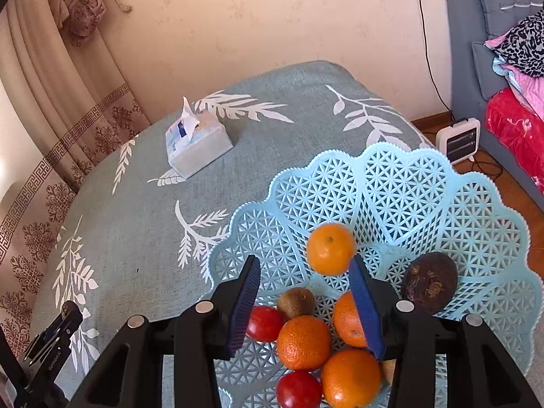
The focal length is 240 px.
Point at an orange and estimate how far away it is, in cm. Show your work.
Location: (330, 248)
Opposite edges: (325, 276), (336, 222)
Size in the image = sqrt((336 - 325)^2 + (276 - 222)^2) = 55 px
Physical size: about 3.3 cm
Depth = focal length * physical size / size in the image = 240 * 3.3 / 55 = 14.4 cm
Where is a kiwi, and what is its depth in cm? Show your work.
Location: (296, 302)
Opposite edges: (276, 307), (315, 298)
Size in the image = sqrt((315 - 276)^2 + (307 - 298)^2) = 40 px
Physical size: about 2.8 cm
Depth = focal length * physical size / size in the image = 240 * 2.8 / 40 = 16.8 cm
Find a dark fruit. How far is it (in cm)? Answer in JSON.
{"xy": [429, 282], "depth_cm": 12.5}
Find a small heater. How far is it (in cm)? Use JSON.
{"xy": [459, 140], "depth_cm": 97.7}
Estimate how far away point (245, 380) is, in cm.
11.7
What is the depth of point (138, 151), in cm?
43.4
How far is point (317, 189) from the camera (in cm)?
19.1
